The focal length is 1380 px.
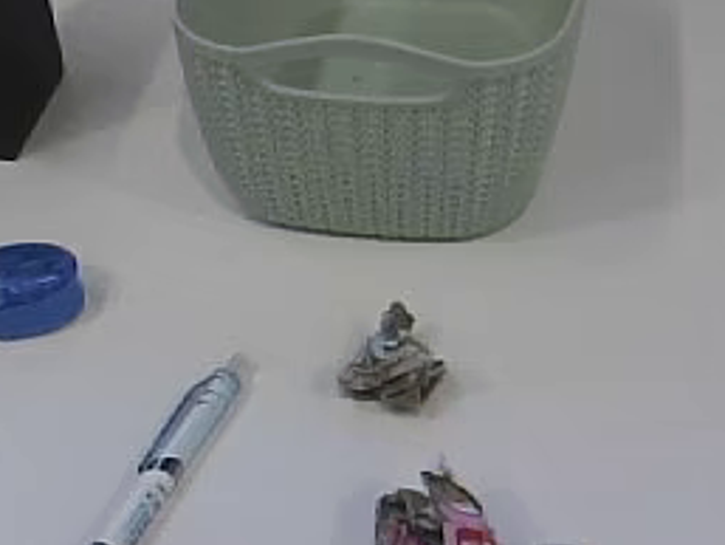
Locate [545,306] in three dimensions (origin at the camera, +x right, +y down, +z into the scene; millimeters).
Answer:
(69, 13, 523)

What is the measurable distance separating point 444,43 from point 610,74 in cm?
8.0

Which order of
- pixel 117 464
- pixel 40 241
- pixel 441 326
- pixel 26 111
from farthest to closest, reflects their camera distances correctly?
pixel 26 111 → pixel 40 241 → pixel 441 326 → pixel 117 464

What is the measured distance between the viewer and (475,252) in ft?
1.80

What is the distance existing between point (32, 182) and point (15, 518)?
18.5cm

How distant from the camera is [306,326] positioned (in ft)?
1.70

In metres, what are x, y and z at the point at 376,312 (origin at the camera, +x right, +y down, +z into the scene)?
(0.005, 0.015, 0.523)

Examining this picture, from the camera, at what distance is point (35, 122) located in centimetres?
62.1

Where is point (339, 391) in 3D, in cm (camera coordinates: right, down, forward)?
(-0.8, 4.2, 49.3)

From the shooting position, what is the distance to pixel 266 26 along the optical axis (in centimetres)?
64.5

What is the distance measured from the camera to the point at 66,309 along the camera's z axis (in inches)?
20.41

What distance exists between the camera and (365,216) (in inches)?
21.34

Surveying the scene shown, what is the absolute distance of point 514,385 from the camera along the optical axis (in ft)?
1.61

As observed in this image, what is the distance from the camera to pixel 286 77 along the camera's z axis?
1.651ft

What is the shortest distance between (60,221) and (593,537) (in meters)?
0.26

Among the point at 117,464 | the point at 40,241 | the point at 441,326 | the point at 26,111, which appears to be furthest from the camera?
the point at 26,111

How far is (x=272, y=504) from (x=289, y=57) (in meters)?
0.16

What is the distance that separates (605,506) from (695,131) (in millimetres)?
214

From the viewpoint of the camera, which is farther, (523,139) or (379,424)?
(523,139)

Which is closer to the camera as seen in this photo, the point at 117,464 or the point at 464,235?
the point at 117,464

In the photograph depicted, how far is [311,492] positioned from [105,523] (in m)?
0.07

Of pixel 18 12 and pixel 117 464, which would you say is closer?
pixel 117 464

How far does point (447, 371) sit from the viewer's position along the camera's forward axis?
498mm
